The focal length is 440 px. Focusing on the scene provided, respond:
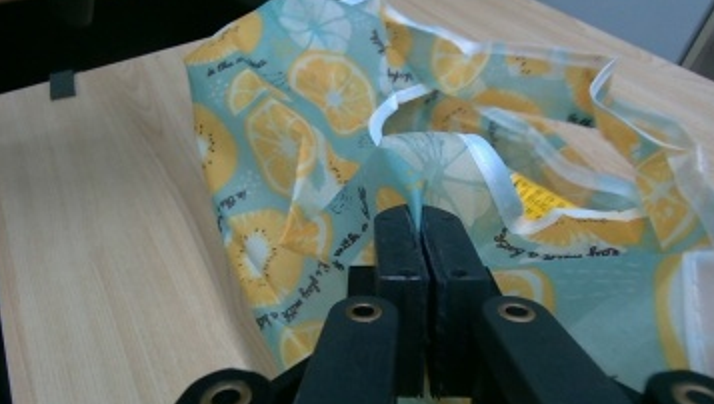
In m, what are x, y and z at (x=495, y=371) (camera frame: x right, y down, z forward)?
(0.020, 0.025, 0.063)

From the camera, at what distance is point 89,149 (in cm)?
36.1

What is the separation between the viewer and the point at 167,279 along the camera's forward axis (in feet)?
0.890

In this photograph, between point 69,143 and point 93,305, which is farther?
point 69,143

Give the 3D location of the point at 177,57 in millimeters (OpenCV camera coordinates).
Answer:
(-187, -151, 464)

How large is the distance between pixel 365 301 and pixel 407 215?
3.9cm

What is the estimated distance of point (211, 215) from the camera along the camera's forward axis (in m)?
0.308

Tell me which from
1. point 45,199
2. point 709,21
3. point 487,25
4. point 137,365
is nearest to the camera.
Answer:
point 137,365

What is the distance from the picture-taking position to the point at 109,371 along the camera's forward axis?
231 millimetres

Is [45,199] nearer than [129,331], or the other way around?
[129,331]

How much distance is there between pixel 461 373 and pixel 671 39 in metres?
1.522

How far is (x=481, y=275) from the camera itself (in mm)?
77

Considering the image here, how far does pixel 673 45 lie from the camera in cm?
121.6

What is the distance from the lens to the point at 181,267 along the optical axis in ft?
0.911

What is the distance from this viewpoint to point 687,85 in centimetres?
41.1

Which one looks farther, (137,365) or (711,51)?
(711,51)

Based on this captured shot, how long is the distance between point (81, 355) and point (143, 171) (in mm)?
150

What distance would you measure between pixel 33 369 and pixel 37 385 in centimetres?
1.0

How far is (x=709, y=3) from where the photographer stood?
3.663 feet

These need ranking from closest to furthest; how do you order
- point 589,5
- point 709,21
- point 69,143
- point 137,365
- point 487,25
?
point 137,365 → point 69,143 → point 487,25 → point 709,21 → point 589,5

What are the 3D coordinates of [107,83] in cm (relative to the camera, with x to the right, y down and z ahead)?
(-24.1, -11.5, 43.2)

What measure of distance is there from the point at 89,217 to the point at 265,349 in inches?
6.65

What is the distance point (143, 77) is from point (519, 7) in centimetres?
43.8
